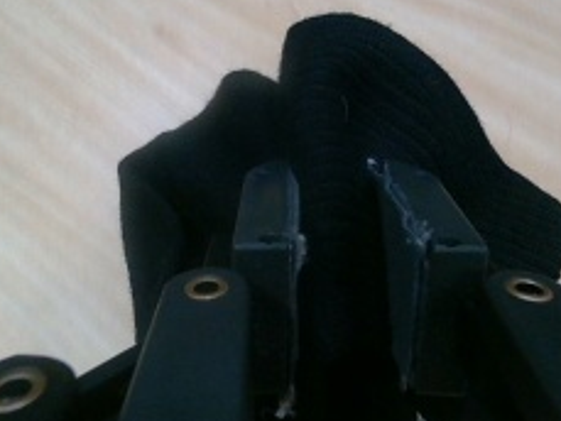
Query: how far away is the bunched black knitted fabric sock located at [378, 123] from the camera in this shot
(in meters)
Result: Estimated at 0.101 m.
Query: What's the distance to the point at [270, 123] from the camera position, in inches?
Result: That's 4.0 in.
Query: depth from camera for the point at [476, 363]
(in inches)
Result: Somewhere near 2.9 in.
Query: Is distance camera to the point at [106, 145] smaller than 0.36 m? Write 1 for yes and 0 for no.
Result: 1
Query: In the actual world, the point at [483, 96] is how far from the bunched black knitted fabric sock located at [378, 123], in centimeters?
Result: About 18.5 cm.
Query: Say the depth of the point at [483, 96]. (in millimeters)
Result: The point at [483, 96] sits about 262 mm away.
